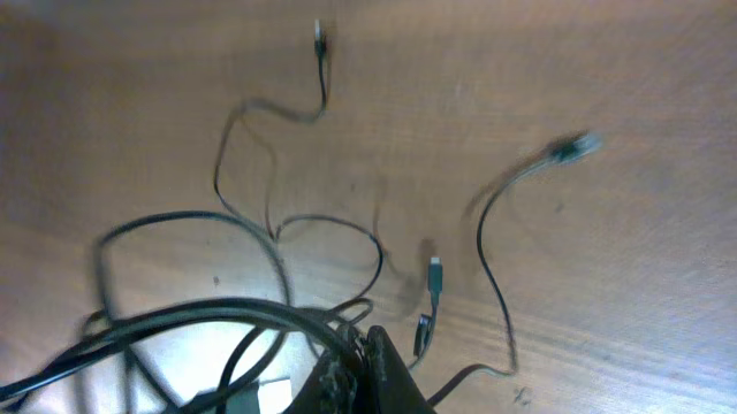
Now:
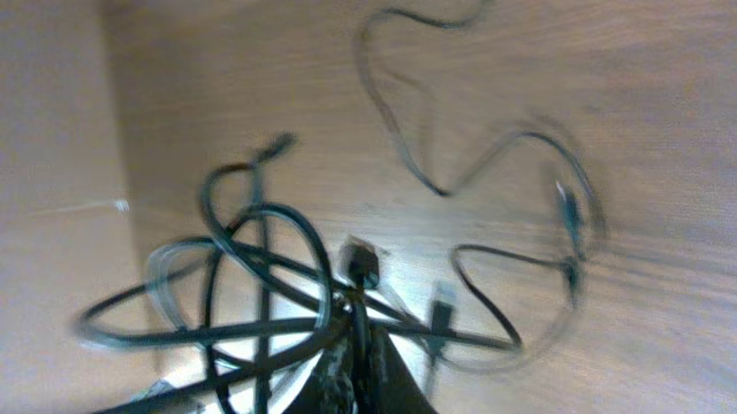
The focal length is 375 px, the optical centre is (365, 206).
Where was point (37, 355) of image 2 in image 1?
out of view
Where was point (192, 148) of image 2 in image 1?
[58, 172]
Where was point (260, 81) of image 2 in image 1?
[129, 122]
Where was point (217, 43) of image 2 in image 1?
[94, 82]
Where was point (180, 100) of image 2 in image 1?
[51, 125]
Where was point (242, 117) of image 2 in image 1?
[109, 151]
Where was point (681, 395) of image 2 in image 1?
hidden
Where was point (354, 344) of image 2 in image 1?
on the gripper
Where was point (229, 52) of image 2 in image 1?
[105, 92]
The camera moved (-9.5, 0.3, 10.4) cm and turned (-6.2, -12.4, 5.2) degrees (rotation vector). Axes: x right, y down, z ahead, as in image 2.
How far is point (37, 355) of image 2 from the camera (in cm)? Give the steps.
In image 1: out of view, so can't triangulate
Depth ≈ 65.8 cm
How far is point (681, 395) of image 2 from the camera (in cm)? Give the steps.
In image 1: hidden, so can't triangulate
Depth ≈ 25.5 cm
